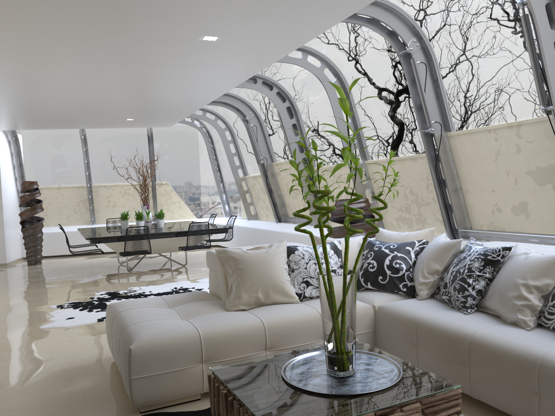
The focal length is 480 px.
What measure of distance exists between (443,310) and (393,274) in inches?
24.5

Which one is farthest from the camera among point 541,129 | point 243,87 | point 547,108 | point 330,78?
point 243,87

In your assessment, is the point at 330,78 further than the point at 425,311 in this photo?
Yes

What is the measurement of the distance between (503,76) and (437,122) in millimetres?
825

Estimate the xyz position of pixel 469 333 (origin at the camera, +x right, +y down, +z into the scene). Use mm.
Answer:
(1170, 764, 2926)

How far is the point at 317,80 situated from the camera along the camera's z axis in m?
7.06

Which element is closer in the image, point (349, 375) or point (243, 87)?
point (349, 375)

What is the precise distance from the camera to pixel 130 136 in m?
11.8

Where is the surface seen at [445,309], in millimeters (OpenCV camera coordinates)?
(1202, 722, 3432)

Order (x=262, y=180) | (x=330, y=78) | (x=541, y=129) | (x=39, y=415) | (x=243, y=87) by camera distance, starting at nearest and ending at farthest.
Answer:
(x=39, y=415)
(x=541, y=129)
(x=330, y=78)
(x=243, y=87)
(x=262, y=180)

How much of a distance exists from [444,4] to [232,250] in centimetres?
308

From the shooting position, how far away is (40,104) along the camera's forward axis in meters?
7.60

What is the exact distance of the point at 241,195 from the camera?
10926mm

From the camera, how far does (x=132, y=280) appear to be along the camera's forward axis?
7.96 meters

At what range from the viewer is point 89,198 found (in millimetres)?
11845

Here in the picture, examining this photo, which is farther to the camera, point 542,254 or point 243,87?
point 243,87

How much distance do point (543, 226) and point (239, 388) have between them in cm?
362

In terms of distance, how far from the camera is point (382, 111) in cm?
615

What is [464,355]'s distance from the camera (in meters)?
2.92

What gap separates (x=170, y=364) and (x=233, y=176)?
891 centimetres

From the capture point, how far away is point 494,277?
330 centimetres

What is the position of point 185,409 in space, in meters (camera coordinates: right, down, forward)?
(-0.59, 1.29, 3.08)

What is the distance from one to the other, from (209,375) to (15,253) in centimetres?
1020
